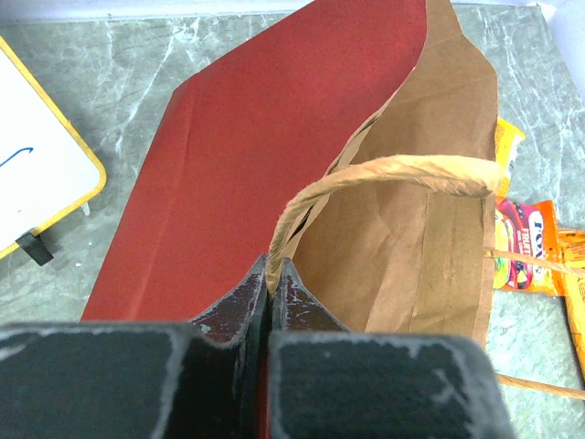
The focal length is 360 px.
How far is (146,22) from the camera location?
1.391 feet

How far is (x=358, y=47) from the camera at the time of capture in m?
0.191

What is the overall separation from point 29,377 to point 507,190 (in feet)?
1.979

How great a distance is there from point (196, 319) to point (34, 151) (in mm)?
315

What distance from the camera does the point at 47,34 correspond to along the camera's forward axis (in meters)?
0.386

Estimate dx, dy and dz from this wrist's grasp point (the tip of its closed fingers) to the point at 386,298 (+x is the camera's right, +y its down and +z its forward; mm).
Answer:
(60, 31, 83)

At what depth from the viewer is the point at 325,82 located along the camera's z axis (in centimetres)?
19.9

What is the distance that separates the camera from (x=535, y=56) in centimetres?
64.0

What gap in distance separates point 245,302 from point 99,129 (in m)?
0.365

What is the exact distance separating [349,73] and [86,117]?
315mm

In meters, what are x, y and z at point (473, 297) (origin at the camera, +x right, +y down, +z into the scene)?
(0.105, 0.044, 0.205)

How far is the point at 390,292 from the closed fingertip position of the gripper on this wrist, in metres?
0.108

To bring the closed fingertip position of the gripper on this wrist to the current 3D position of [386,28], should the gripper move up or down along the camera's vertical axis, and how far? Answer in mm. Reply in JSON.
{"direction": "up", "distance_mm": 118}

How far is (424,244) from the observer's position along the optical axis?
0.760 feet

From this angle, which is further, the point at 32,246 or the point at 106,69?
the point at 106,69

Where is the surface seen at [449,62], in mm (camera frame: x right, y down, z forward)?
(100, -101, 225)

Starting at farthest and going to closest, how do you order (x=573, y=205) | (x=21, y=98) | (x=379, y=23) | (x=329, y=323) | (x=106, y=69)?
1. (x=573, y=205)
2. (x=106, y=69)
3. (x=21, y=98)
4. (x=379, y=23)
5. (x=329, y=323)

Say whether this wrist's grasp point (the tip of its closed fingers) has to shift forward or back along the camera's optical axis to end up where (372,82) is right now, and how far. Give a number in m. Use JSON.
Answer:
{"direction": "forward", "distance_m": 0.028}

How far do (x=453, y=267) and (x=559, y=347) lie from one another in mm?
429

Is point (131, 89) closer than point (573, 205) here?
Yes

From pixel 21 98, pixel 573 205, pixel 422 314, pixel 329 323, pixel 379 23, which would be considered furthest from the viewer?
pixel 573 205

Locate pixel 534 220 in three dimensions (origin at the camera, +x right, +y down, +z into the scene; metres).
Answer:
(0.348, -0.002, 0.508)

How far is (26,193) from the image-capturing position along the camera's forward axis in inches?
12.26

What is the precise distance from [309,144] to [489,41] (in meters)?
0.598

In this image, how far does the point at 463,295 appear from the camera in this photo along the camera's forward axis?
20.9 cm

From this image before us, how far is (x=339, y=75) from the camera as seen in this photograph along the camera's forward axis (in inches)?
7.63

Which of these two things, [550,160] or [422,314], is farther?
[550,160]
